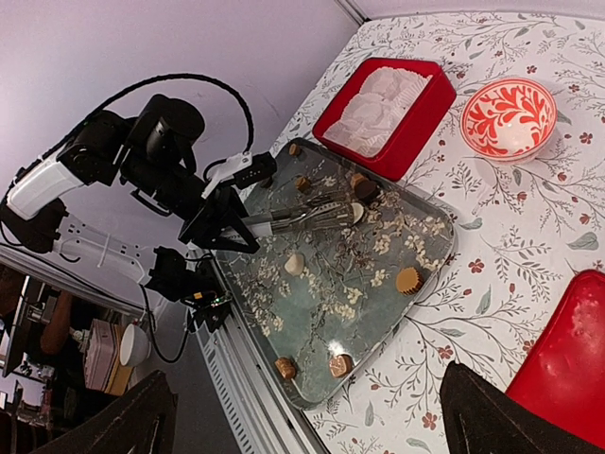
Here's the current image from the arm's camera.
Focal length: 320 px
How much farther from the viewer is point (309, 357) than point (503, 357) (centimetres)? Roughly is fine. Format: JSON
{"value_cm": 16}

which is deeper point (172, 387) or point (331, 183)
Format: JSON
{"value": "point (172, 387)"}

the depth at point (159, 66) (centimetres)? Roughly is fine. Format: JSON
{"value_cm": 60}

